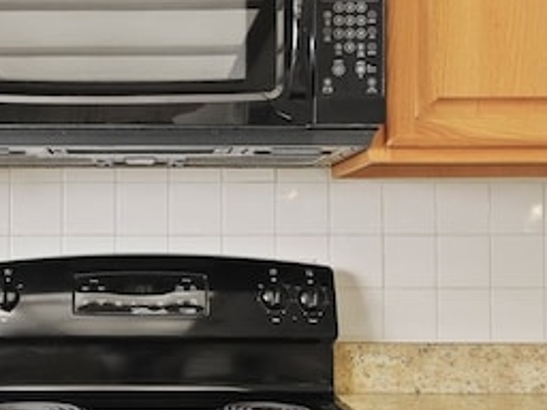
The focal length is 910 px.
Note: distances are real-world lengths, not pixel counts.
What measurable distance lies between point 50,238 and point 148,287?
0.23 meters

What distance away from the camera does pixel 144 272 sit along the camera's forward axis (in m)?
1.81

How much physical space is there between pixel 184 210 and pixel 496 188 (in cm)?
65

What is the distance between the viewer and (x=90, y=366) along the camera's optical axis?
5.73 feet

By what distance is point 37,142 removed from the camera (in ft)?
4.91

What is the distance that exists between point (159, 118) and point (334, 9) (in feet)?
1.12

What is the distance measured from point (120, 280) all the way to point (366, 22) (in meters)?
0.68

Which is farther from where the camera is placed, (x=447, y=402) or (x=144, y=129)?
(x=447, y=402)

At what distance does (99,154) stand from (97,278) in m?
0.29

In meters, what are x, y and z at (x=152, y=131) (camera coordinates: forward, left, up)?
(1.51, 0.20, 0.12)

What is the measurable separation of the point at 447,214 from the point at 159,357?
2.21 ft

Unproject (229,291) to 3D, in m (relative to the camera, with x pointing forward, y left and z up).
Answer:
(1.81, 0.09, -0.17)

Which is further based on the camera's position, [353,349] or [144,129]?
[353,349]

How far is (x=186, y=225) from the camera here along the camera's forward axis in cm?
187

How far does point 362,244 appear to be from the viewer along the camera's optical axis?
1935mm

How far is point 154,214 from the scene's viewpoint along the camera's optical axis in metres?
1.87

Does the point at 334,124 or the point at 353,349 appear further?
the point at 353,349

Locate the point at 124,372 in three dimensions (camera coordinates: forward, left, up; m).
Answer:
(1.75, 0.29, -0.33)

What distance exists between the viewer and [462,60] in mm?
1605

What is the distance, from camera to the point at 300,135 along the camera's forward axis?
1550 millimetres

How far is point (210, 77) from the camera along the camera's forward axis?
1508mm
